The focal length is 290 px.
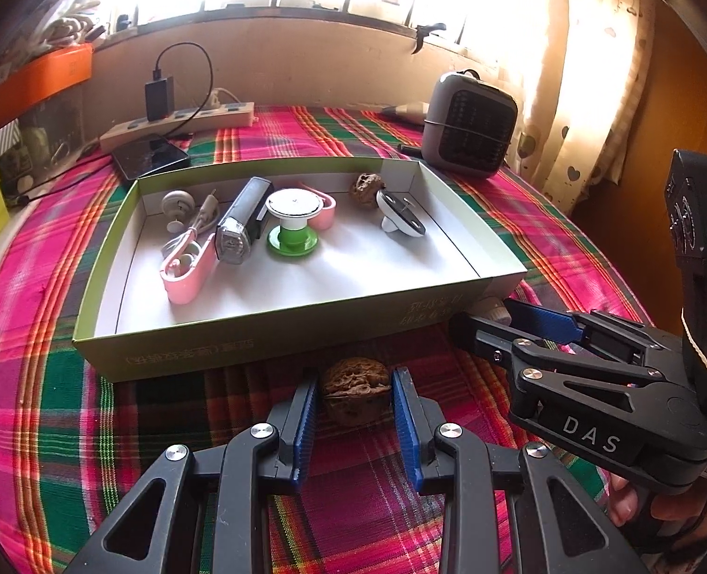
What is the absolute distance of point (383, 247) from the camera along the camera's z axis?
199 millimetres

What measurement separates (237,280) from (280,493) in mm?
120

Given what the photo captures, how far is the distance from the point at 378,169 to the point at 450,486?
23.6 centimetres

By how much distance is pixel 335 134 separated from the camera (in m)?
0.369

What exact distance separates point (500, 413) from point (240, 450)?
12.7 cm

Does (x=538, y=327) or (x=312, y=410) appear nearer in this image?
(x=312, y=410)

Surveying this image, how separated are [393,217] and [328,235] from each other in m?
0.047

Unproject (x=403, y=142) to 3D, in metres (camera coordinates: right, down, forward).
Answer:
(0.075, -0.222, 0.399)

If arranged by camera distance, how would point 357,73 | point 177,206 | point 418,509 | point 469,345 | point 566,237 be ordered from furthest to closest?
point 357,73
point 566,237
point 177,206
point 469,345
point 418,509

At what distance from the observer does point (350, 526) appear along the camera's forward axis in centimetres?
8.3

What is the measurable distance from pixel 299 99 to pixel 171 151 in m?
0.338

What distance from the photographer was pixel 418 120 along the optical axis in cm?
46.7

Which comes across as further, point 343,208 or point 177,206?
point 343,208

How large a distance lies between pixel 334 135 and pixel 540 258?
12.00 inches

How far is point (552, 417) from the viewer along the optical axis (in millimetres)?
66

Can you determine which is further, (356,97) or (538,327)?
(356,97)

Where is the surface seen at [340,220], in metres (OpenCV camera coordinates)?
(-0.010, -0.050, 0.212)

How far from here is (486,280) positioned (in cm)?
14.3

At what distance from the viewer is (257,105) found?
461 mm

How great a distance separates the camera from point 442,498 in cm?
9.5

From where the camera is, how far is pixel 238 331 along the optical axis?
10.2 cm

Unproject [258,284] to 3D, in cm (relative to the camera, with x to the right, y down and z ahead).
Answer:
(-5.3, -0.2, 15.6)

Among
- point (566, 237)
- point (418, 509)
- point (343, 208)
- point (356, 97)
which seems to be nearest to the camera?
point (418, 509)
